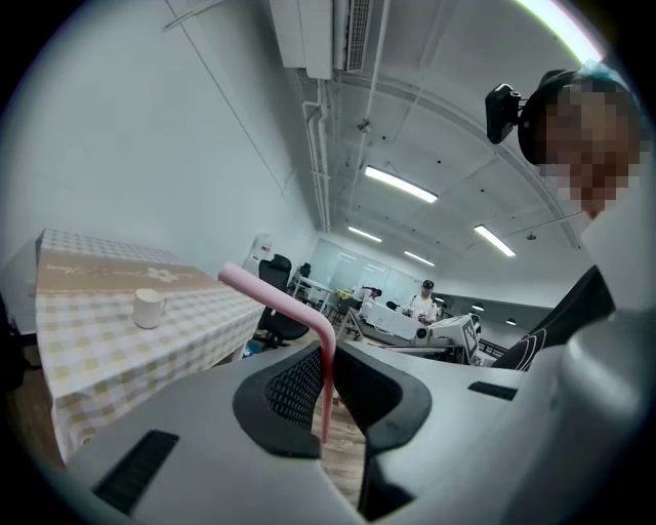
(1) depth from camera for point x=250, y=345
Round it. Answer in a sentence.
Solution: The z-distance from the camera to point x=250, y=345 is 116 cm.
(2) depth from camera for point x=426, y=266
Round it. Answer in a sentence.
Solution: The z-distance from the camera to point x=426, y=266 is 492 cm.
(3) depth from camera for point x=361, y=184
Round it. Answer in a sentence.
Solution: The z-distance from the camera to point x=361, y=184 is 369 cm.
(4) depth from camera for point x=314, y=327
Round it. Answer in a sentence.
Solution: The z-distance from the camera to point x=314, y=327 is 9 cm.
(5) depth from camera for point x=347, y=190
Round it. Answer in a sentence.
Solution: The z-distance from the camera to point x=347, y=190 is 431 cm.
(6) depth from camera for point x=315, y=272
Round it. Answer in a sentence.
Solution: The z-distance from the camera to point x=315, y=272 is 512 cm.
